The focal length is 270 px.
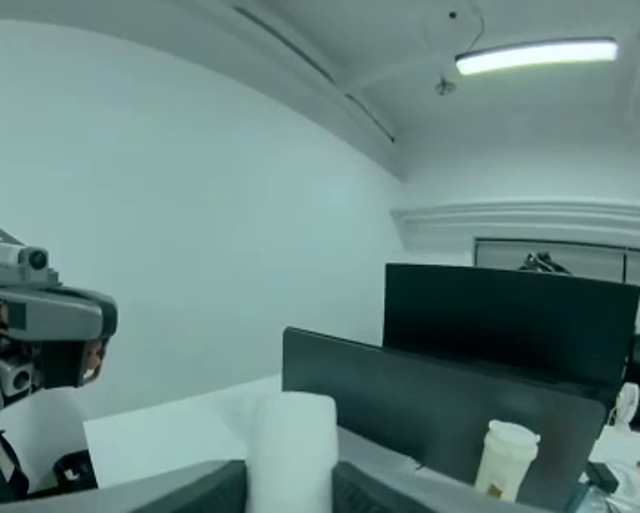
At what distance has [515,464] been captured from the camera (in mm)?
301

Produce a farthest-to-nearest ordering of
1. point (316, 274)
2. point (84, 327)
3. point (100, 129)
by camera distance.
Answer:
point (316, 274) > point (100, 129) > point (84, 327)

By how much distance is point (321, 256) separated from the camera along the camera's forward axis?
237.0 centimetres

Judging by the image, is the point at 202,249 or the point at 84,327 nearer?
the point at 84,327

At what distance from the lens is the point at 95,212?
111.8cm

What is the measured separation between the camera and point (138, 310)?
1.225 metres

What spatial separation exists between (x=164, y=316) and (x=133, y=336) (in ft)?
0.652

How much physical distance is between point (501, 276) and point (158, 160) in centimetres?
163.6

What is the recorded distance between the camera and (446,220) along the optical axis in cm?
336.9

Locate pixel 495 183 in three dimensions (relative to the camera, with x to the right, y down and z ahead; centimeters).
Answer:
(204.4, -92.3, 303.5)

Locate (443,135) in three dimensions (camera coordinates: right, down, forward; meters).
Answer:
(1.615, -1.650, 3.530)

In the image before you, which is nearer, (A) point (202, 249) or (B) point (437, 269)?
(B) point (437, 269)

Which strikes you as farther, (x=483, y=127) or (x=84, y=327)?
(x=483, y=127)

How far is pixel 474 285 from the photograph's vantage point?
63.4 cm

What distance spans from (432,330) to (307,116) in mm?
2473

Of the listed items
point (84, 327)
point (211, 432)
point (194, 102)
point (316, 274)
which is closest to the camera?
point (84, 327)

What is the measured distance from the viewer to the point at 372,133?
3576 millimetres

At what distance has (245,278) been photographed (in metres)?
1.761

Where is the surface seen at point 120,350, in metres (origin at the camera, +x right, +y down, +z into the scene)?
(-1.014, 0.433, 1.118)

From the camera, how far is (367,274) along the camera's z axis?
2.915 metres

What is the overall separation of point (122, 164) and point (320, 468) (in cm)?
164.5

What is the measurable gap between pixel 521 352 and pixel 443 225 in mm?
3210

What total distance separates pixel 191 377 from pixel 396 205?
310.6 cm
